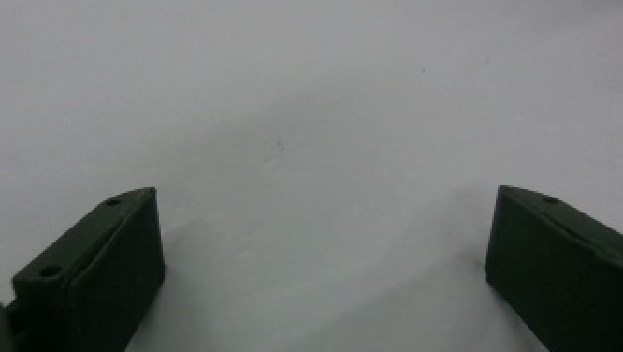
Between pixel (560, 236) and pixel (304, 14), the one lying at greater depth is pixel (304, 14).
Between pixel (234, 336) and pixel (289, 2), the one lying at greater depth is pixel (289, 2).
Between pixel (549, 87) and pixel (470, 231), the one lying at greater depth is pixel (549, 87).
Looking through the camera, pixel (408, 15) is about 15.4 centimetres away.
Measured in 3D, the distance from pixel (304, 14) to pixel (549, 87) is 8.9 centimetres.
